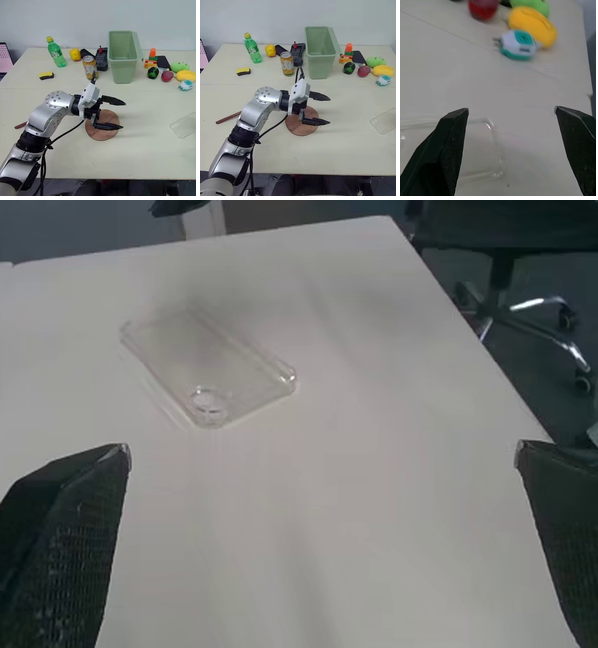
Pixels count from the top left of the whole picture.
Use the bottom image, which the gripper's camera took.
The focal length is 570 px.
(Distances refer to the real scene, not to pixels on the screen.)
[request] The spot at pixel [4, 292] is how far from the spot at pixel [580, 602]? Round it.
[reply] Roughly 57cm.
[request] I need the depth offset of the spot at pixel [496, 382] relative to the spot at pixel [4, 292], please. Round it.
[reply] Roughly -16cm.
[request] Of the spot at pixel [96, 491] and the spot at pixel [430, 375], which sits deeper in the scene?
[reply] The spot at pixel [430, 375].
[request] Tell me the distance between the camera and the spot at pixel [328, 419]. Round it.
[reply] Roughly 35cm.
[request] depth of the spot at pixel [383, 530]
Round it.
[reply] Roughly 28cm.
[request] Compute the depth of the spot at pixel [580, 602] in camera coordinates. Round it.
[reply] Roughly 8cm.
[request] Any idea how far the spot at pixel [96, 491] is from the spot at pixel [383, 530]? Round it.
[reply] Roughly 21cm.
